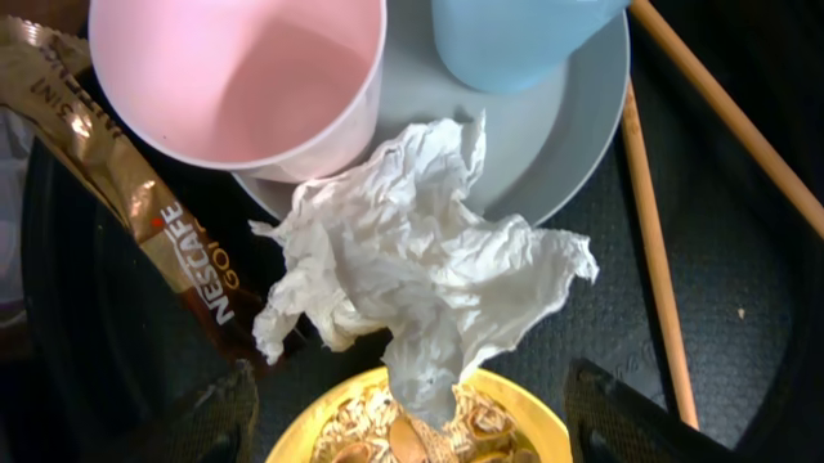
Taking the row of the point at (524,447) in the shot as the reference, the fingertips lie above it.
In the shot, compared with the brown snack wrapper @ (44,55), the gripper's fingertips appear lower.
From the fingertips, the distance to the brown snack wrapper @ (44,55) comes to 0.17 m.
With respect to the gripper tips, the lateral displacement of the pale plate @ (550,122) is 0.06 m right.
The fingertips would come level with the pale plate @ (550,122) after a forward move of 0.12 m.
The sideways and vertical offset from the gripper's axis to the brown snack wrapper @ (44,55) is 0.13 m left and 0.06 m up.
